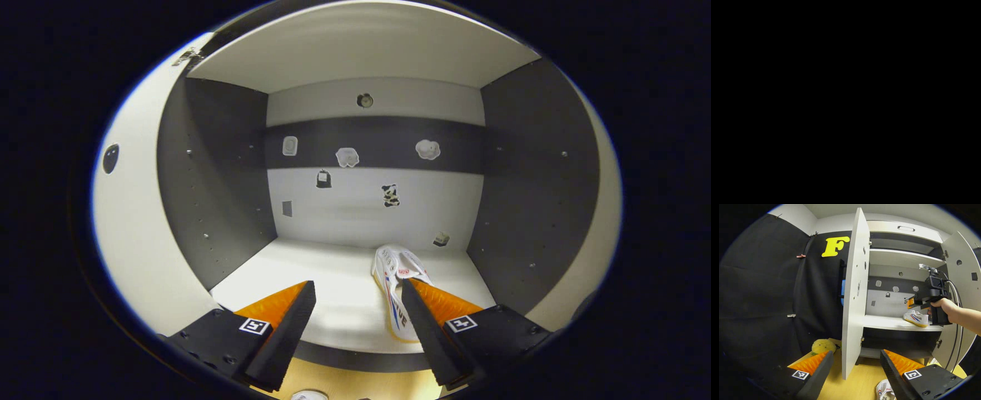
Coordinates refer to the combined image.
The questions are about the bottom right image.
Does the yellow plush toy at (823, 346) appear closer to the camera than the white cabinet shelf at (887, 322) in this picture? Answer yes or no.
no
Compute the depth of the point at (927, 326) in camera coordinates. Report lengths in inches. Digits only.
15.7
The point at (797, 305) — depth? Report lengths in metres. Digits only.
0.925
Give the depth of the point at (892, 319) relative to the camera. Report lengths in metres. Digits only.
0.582
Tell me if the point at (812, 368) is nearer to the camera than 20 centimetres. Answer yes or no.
yes
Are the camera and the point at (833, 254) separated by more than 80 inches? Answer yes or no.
no
